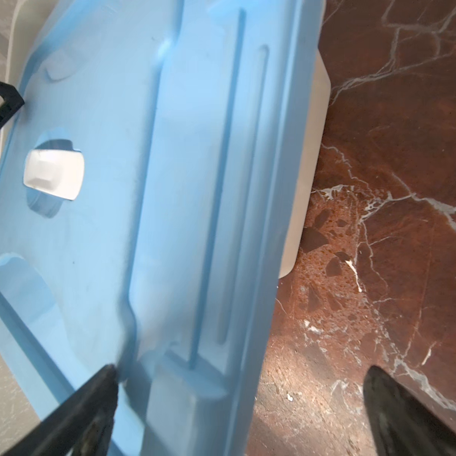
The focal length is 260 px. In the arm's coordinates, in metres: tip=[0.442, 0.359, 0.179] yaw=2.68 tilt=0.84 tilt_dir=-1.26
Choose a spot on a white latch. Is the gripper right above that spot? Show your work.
White latch: at (53, 168)
Where the gripper would land: (234, 376)
Gap right in the image: about -0.127 m
Gap up in the image: about 0.093 m
Image right, in the arm's axes = (cos(yaw), sin(yaw)) = (cos(2.68), sin(2.68)) = (-0.895, 0.445)
Image up, in the arm's axes = (-sin(yaw), cos(yaw)) = (-0.445, -0.895)
Move = gap right * image right + gap up * image up = -0.127 * (-0.895, 0.445) + 0.093 * (-0.445, -0.895) = (0.072, -0.140) m
New position = tip + move = (0.442, 0.359) + (0.072, -0.140) = (0.514, 0.219) m
Distance to move = sqrt(0.072^2 + (-0.140)^2) = 0.157 m
Lined up (within 0.02 m)? 0.157 >= 0.02, so no
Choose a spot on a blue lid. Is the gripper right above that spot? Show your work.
Blue lid: at (131, 276)
Where the gripper would land: (234, 376)
Gap right in the image: about -0.039 m
Gap up in the image: about 0.033 m
Image right, in the arm's axes = (cos(yaw), sin(yaw)) = (cos(2.68), sin(2.68)) = (-0.895, 0.445)
Image up, in the arm's axes = (-sin(yaw), cos(yaw)) = (-0.445, -0.895)
Move = gap right * image right + gap up * image up = -0.039 * (-0.895, 0.445) + 0.033 * (-0.445, -0.895) = (0.020, -0.047) m
New position = tip + move = (0.442, 0.359) + (0.020, -0.047) = (0.462, 0.312) m
Distance to move = sqrt(0.020^2 + (-0.047)^2) = 0.051 m
Lined up (within 0.02 m)? 0.051 >= 0.02, so no
